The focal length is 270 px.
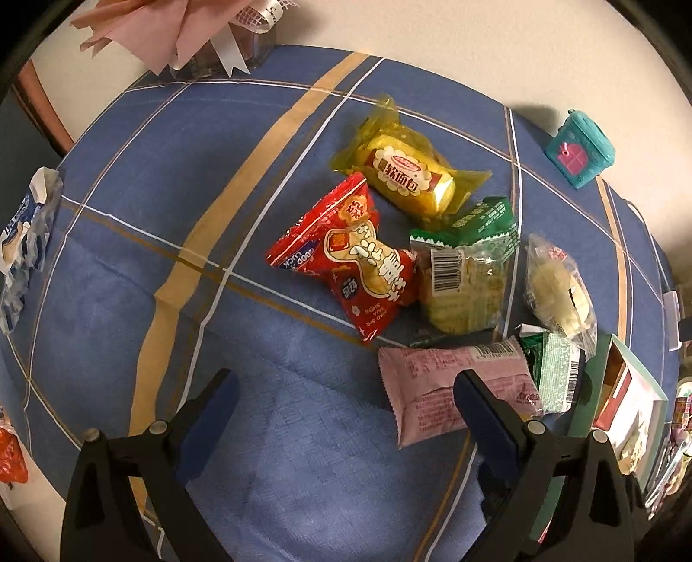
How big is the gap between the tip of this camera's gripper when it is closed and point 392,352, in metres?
0.032

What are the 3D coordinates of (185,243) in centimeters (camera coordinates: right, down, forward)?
(-11.7, -4.0, 16.8)

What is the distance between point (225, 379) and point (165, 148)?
9.89 inches

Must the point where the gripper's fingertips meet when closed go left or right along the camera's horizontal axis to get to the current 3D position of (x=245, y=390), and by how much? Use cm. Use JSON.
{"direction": "left", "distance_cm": 6.0}

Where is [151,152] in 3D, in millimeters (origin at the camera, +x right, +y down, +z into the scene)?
(-203, -152, 193)

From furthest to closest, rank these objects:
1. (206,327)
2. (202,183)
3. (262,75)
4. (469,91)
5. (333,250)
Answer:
1. (469,91)
2. (262,75)
3. (202,183)
4. (206,327)
5. (333,250)

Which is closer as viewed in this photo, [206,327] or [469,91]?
[206,327]

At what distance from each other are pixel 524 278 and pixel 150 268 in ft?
0.972

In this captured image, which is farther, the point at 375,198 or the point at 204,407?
the point at 375,198

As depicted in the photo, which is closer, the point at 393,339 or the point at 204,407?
the point at 204,407

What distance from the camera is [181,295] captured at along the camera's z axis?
0.158 metres

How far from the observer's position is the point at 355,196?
14.7cm

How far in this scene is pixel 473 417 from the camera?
85 mm

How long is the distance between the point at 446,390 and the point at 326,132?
223mm

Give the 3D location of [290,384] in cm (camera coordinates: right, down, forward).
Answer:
(-3.2, 5.2, 15.1)

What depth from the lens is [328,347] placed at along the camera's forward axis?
15.9 cm

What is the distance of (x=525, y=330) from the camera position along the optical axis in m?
0.156

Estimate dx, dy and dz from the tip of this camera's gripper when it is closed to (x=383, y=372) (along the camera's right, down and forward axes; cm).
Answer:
(2.2, 0.7, 1.2)

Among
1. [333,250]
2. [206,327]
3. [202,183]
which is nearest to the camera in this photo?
[333,250]

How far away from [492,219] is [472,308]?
6.6cm

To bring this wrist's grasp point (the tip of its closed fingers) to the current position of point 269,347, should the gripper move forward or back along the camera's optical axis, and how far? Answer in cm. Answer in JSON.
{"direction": "forward", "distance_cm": 2.5}

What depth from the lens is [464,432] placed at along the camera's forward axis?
0.492 ft

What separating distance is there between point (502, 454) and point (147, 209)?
0.278m

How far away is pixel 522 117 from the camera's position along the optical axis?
26.1 cm

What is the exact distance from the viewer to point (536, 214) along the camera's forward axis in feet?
0.664

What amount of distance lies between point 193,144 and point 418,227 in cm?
22.4

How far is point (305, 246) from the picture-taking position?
14.1 cm
